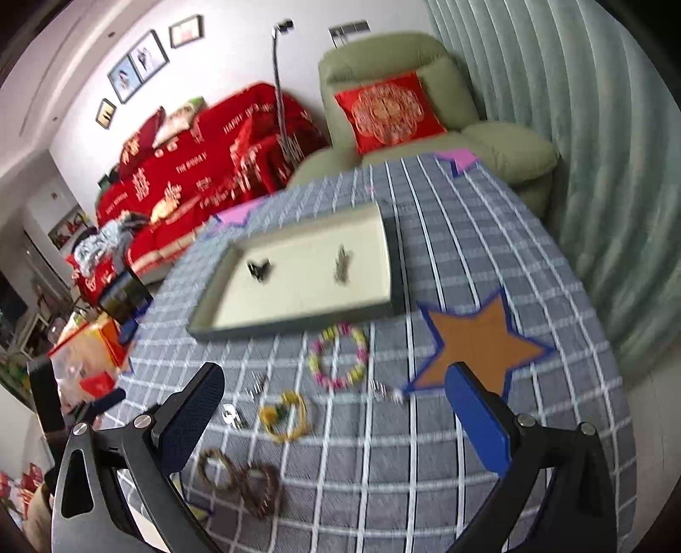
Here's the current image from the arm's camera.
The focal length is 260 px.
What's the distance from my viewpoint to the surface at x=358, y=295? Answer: 31.7 centimetres
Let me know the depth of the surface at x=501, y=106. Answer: 79.2 centimetres
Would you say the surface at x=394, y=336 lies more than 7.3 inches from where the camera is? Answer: Yes
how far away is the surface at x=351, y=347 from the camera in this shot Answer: 27.3 centimetres
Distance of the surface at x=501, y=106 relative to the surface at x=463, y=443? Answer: 134.0 centimetres
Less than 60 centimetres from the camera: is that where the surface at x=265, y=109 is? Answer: No
